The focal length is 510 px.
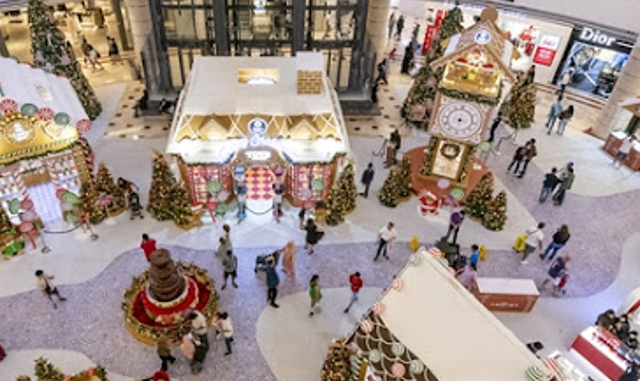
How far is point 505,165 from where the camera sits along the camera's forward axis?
19.0 metres

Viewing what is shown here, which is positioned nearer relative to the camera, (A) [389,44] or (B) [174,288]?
(B) [174,288]

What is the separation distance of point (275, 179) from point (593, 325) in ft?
28.8

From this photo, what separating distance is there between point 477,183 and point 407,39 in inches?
523

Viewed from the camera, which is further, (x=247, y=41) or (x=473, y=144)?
(x=247, y=41)

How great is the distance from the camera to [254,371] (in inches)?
431

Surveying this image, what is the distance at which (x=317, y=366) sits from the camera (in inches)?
443

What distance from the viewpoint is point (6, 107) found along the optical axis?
38.8ft

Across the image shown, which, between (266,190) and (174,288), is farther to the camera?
(266,190)

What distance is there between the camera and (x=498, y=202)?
15.7 meters

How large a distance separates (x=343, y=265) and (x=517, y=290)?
4185 mm

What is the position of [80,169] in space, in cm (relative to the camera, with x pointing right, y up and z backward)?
(-711, 64, -1422)

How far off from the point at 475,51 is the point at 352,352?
30.6ft

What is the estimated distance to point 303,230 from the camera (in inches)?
595

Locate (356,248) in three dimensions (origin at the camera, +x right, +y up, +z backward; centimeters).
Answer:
(93, -168, -1470)

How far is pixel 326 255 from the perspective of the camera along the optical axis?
14316 mm

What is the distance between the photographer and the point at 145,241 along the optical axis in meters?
12.6

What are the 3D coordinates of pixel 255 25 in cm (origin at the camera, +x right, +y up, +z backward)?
(-265, 646, -2049)

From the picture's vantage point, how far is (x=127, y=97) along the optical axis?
70.9 feet

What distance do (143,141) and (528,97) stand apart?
14.4 meters

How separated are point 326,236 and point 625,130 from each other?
1237 centimetres

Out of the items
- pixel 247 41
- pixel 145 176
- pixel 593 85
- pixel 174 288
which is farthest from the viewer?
pixel 593 85

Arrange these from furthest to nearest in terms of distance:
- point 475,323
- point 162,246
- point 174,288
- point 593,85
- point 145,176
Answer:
point 593,85 → point 145,176 → point 162,246 → point 174,288 → point 475,323
